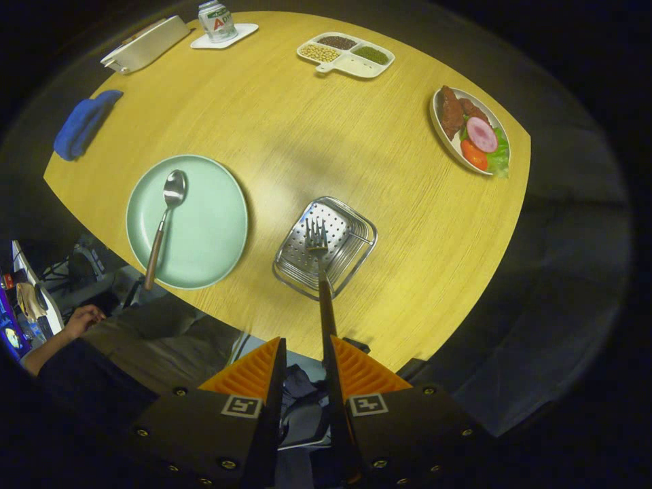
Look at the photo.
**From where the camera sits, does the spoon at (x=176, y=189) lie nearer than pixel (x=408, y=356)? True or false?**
true

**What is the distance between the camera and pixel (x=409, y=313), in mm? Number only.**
333

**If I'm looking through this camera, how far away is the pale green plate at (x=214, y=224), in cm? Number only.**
28.1

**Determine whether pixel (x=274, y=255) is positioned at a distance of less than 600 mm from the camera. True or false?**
true

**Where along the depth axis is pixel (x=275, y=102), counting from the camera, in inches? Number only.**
10.6

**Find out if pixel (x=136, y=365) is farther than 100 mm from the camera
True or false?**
true

